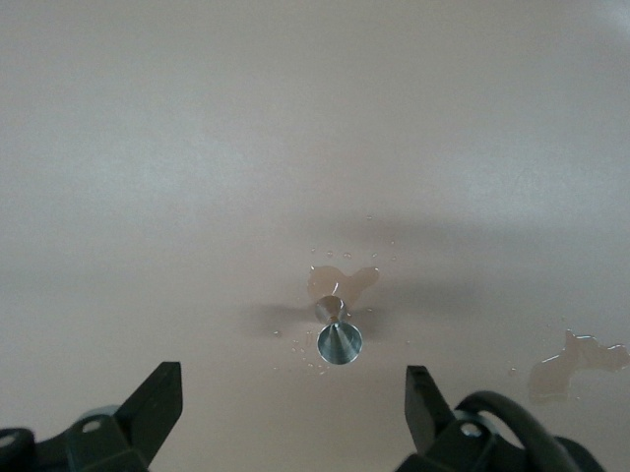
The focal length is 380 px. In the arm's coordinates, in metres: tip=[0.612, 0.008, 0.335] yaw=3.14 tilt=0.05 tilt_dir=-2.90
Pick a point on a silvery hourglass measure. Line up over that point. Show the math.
Silvery hourglass measure: pixel (336, 330)
Going straight down, the gripper lands at: (298, 267)
Offset right in the image ≈ 0.040 m
Offset up in the image ≈ -0.054 m
Image right, in the arm's axes = (cos(yaw), sin(yaw)) = (cos(3.14), sin(3.14)) = (-1.000, 0.002)
Image up, in the arm's axes = (-sin(yaw), cos(yaw)) = (-0.002, -1.000)
Move = offset right × image right + offset up × image up = 0.040 × (-1.000, 0.002) + (-0.054) × (-0.002, -1.000) = (-0.040, 0.054) m
Goal = tip + move = (0.612, 0.008) + (-0.040, 0.054) = (0.572, 0.062) m
Length of the move = √((-0.040)² + 0.054²) = 0.067 m
Lined up before moving (within 0.02 m)? 0.067 ≥ 0.02, so no
